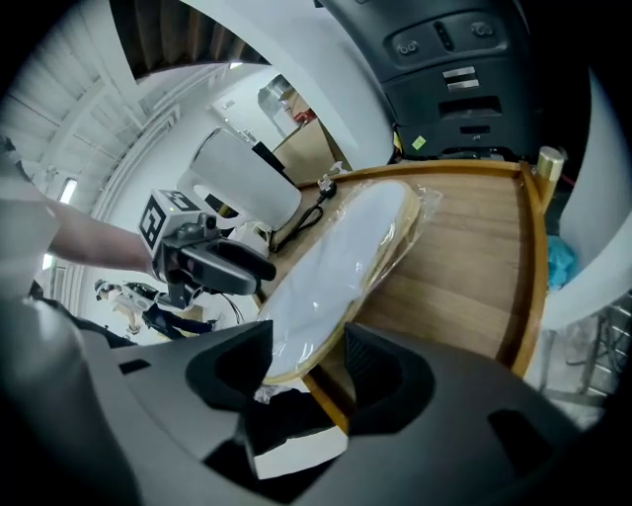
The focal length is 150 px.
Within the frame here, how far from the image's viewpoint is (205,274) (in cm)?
14.3

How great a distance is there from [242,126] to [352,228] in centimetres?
365.1

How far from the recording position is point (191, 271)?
143 mm

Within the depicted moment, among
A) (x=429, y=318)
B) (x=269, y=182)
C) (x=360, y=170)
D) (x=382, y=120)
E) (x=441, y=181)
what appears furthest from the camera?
(x=382, y=120)

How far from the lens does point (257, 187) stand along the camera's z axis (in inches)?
12.07

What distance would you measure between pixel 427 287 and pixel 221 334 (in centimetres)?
15.1

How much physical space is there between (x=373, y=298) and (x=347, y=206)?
0.404ft

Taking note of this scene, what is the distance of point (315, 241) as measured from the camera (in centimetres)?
24.8

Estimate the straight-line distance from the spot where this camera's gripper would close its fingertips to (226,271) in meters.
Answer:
0.10

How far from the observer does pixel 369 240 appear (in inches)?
5.57

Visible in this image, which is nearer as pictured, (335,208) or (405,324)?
(405,324)

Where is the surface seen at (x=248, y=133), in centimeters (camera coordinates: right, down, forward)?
(-124.8, -243.4, 247.3)

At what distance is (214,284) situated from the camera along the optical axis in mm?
145

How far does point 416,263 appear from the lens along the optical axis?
123 mm

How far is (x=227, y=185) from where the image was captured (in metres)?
0.28

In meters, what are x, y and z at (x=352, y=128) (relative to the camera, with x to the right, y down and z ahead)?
(0.169, -0.488, 0.481)

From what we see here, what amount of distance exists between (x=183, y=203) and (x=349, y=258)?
229 mm

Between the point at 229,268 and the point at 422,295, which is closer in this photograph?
the point at 422,295

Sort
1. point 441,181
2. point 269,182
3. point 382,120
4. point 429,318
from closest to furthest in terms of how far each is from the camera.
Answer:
point 429,318
point 441,181
point 269,182
point 382,120

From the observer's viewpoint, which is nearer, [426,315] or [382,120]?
[426,315]

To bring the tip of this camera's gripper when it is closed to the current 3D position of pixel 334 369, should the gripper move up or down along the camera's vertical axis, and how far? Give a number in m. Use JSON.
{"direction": "down", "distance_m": 0.059}

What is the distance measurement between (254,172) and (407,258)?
1.068ft

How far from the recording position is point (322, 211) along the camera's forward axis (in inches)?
10.84

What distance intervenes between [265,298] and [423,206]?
0.27 m

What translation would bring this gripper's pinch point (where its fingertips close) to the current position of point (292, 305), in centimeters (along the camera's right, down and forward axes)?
(-0.9, -0.1, 3.3)

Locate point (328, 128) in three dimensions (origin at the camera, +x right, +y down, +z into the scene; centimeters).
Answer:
(7.9, -50.8, 51.1)

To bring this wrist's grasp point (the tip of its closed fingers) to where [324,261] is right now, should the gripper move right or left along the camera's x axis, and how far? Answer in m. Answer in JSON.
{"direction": "right", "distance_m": 0.023}
